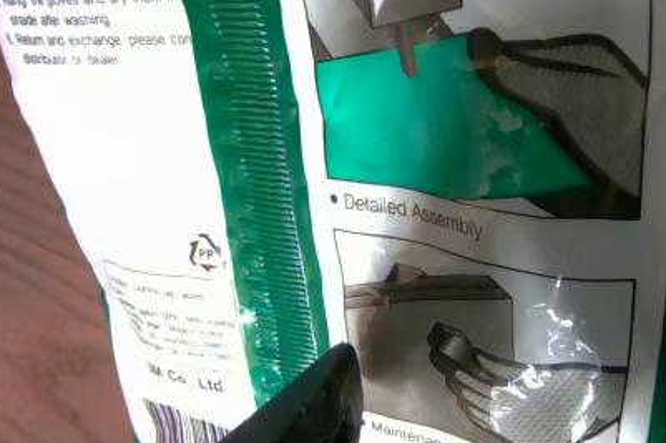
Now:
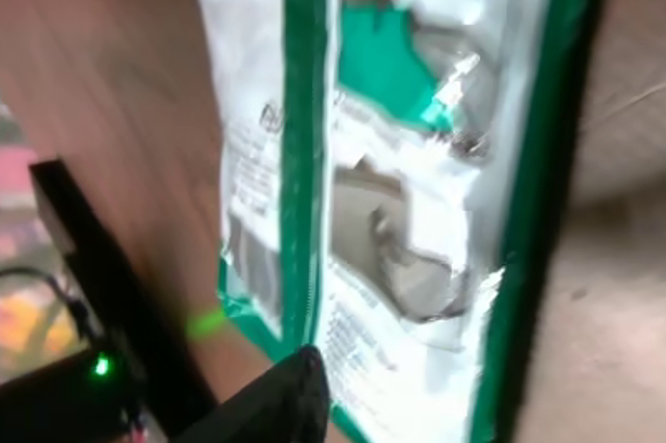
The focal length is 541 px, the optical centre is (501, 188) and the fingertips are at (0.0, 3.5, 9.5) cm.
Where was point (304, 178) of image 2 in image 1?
[289, 316]
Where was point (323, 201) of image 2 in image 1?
[330, 336]
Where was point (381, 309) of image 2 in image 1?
out of view
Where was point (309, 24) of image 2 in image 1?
[258, 100]
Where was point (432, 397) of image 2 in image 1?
out of view
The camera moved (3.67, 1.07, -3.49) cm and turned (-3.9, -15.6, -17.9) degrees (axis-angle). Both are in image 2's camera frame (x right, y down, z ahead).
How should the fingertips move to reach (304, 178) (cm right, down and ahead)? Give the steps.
In image 1: (289, 316)
Lens distortion: small
Without the rotation = (289, 316) rotated by (3.9, 15.6, 17.9) degrees = (425, 227)
Disparity in x = 425 - 304 = 121 px
Pixels from centre = 425 - 501 = -76 px
Depth = (focal length * move right - pixels from centre * move ahead) / disparity = (541 * 3.67 - (-76) * (-3.49)) / 121 = (1985.47 - 265.24) / 121 = 1720.23 / 121 = 14.2 cm
Right of the camera = (x - centre x) * depth / focal length = (304 - 501) * 14.2 / 541 = -5.2 cm
Down from the camera = (y - centre y) * depth / focal length = (178 - 188) * 14.2 / 541 = -0.3 cm
Offset = (right, down, depth) - fingertips = (-5.2, -0.3, 14.2) - (0.0, 3.5, 9.5) = (-5.2, -3.8, 4.7) cm
Between the fingers? no
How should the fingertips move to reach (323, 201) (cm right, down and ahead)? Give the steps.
In image 1: (330, 336)
Lens distortion: small
Without the rotation = (330, 336) rotated by (3.9, 15.6, 17.9) degrees = (453, 257)
Disparity in x = 453 - 323 = 130 px
Pixels from centre = 453 - 501 = -48 px
Depth = (focal length * move right - pixels from centre * move ahead) / disparity = (541 * 3.67 - (-48) * (-3.49)) / 130 = (1985.47 - 167.52) / 130 = 1817.95 / 130 = 14.0 cm
Right of the camera = (x - centre x) * depth / focal length = (323 - 501) * 14.0 / 541 = -4.6 cm
Down from the camera = (y - centre y) * depth / focal length = (201 - 188) * 14.0 / 541 = 0.3 cm
Offset = (right, down, depth) - fingertips = (-4.6, 0.3, 14.0) - (0.0, 3.5, 9.5) = (-4.6, -3.2, 4.5) cm
Between the fingers? no
